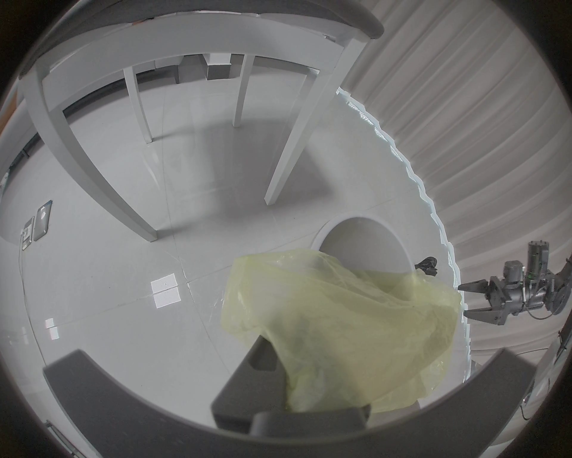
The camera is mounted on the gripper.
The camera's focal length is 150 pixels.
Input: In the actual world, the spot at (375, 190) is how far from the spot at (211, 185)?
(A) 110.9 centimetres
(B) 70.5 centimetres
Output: B
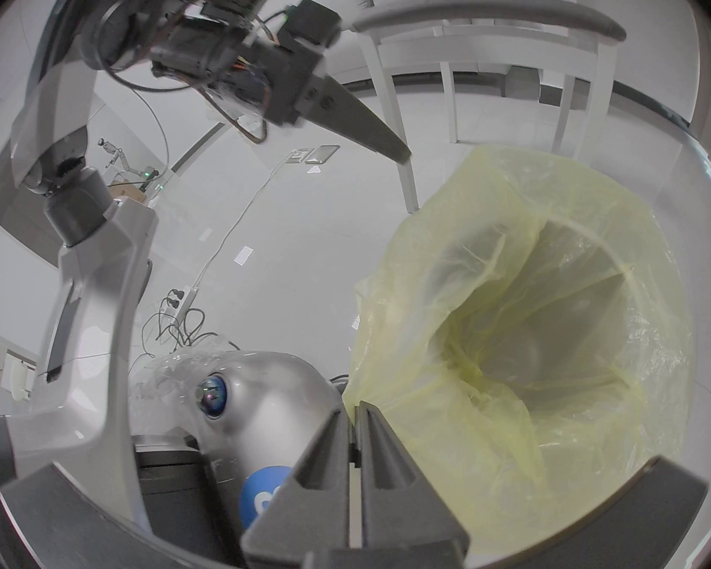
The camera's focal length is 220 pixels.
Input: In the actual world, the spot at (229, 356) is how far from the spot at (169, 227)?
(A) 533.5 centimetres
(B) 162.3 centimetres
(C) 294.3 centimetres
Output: B
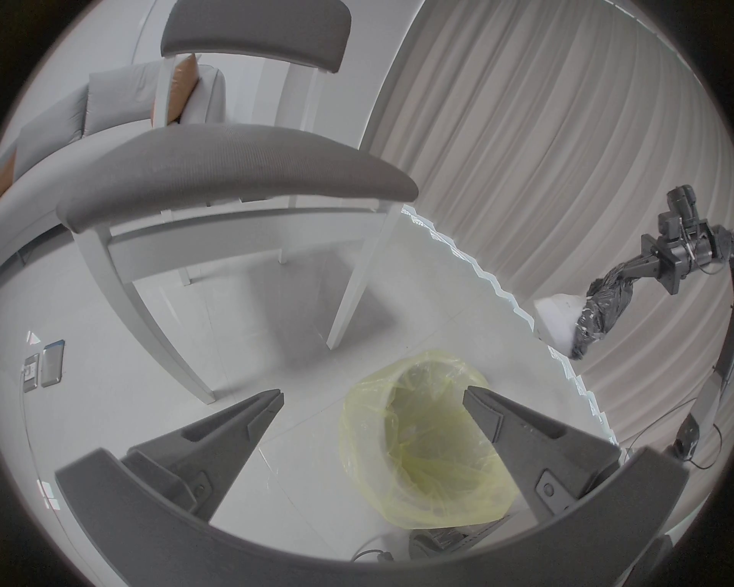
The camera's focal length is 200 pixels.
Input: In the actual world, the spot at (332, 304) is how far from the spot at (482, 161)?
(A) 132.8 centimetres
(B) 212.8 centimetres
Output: A
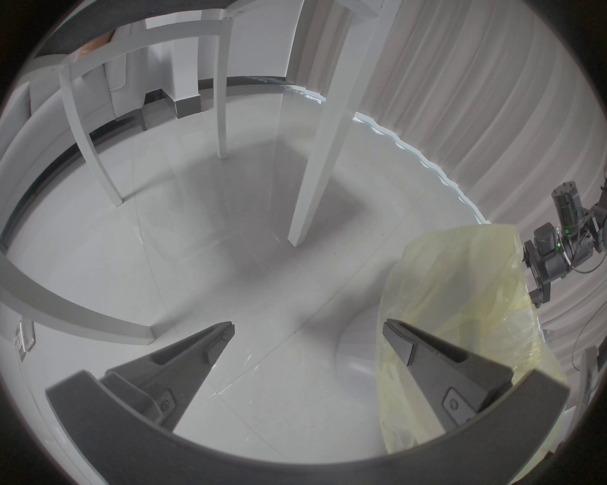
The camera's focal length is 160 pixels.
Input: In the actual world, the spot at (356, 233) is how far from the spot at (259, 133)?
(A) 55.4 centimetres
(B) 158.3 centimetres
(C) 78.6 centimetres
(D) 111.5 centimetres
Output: A
